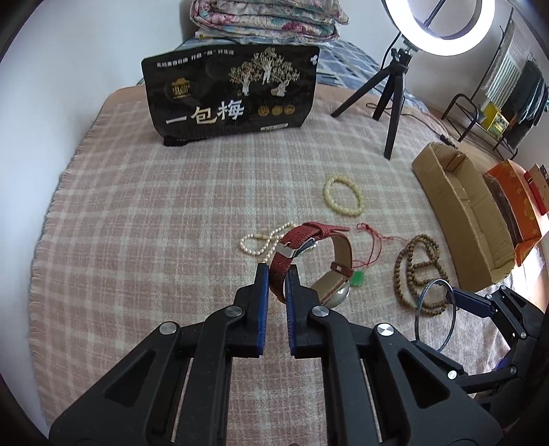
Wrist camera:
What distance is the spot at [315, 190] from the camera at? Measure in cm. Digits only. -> 26.8
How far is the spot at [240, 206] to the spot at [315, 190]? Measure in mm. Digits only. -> 98
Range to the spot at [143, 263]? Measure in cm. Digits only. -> 18.9
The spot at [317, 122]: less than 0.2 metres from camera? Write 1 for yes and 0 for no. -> 0
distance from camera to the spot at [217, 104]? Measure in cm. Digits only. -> 25.0
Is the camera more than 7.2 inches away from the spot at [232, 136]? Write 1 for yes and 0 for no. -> 1
